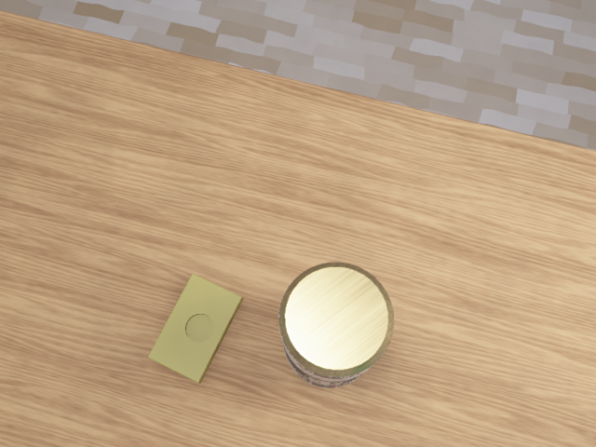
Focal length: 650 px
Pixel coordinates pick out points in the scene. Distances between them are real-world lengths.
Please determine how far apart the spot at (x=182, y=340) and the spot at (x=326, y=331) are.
6.0 inches
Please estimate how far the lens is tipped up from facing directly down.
17 degrees
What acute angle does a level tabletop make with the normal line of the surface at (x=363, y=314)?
90 degrees
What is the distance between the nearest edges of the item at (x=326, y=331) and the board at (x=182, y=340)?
1.5 inches
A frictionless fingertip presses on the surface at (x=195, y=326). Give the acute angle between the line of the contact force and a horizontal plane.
90 degrees
